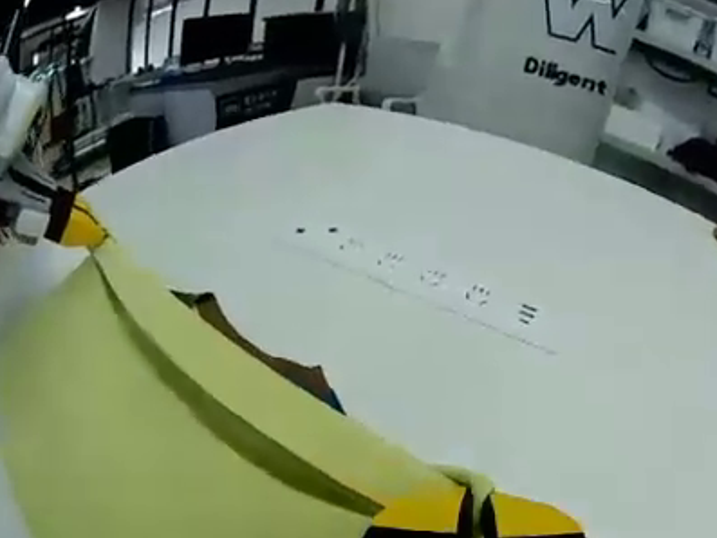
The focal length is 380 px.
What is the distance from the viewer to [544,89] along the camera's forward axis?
77.57 inches

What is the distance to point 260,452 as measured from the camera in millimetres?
171

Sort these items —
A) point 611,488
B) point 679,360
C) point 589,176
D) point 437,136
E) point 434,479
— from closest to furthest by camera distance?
point 434,479, point 611,488, point 679,360, point 589,176, point 437,136

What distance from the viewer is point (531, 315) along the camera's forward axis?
27.6 centimetres

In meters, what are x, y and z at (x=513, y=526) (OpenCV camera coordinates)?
(0.035, 0.063, 0.072)

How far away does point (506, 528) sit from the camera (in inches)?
2.84

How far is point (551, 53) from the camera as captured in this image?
6.052 feet

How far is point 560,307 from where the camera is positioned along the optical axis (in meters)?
0.284

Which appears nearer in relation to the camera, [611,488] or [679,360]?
[611,488]

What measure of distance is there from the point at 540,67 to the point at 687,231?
1.953 m

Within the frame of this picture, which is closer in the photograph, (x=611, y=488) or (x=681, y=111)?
(x=611, y=488)

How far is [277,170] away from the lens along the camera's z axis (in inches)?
20.75

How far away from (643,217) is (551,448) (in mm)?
495

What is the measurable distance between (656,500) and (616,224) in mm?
414

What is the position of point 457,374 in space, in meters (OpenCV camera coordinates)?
(0.061, 0.067, 0.228)

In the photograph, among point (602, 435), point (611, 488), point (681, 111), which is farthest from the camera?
point (681, 111)

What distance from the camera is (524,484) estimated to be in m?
0.161

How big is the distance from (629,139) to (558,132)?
2.403ft

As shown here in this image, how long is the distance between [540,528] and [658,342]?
277 millimetres

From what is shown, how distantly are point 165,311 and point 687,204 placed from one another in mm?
2405

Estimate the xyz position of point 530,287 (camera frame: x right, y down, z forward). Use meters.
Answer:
(0.148, 0.015, 0.307)

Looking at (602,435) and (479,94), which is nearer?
(602,435)

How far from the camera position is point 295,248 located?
1.154 feet
